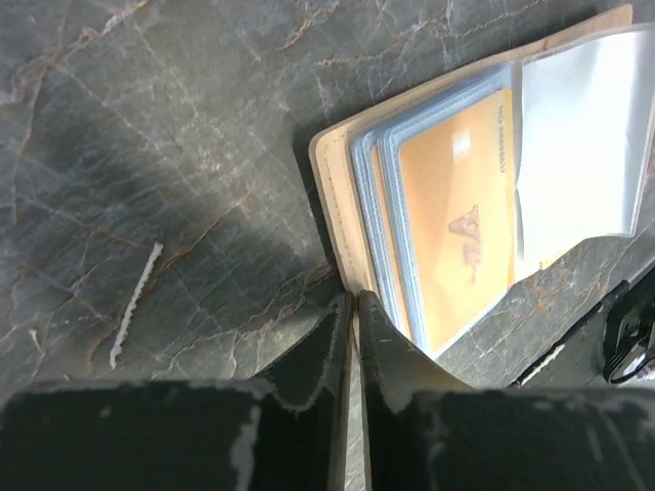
How far apart are pixel column 571, row 311 and pixel column 435, row 135 in real space, point to point (cm)? A rough figure will do. Say it as you would aloud.
=> nineteen centimetres
Depth of pixel column 8, row 269 from the viewer (cm)? A rough figure will do. Say it as you would aloud.
=> ten centimetres
Am I right that pixel column 151, row 306 is closer to the camera than pixel column 505, row 90, or not? Answer yes or no.
=> yes
I need the depth offset of pixel column 571, row 311 relative to pixel column 435, row 135, please. Measure in cm. A rough figure will do. Say it as you would aloud.
=> thirteen centimetres
Between pixel column 265, row 236 and pixel column 490, row 232, how much farther out is the latter (cm)? A rough figure will do. Say it as you would aloud.
=> four centimetres
